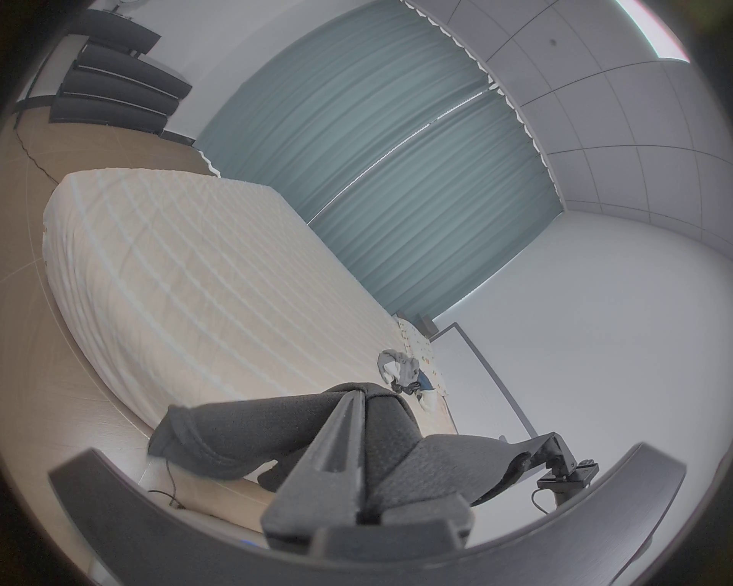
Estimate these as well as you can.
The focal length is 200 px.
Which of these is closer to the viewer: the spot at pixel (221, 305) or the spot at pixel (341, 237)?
spot at pixel (221, 305)
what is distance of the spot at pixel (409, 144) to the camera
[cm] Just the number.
155
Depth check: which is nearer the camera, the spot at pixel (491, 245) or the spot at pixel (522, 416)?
spot at pixel (522, 416)
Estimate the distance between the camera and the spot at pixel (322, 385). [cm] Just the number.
53
